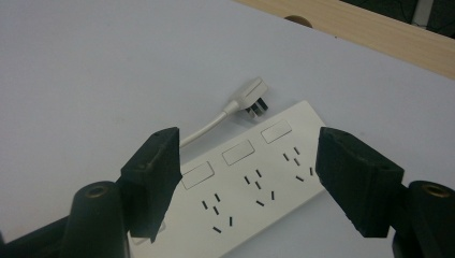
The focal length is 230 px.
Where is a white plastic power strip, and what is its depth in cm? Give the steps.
Pixel: (247, 183)
Edges: (206, 154), (255, 233)
Size in pixels = sqrt((255 - 206)**2 + (233 - 154)**2) = 93 px
True size ~ 8.2 cm
Distance from the camera = focal length * true size / size in pixels = 230 * 8.2 / 93 = 20.3 cm
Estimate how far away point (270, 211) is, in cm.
20.5
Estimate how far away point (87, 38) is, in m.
0.292
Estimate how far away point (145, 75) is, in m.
0.276
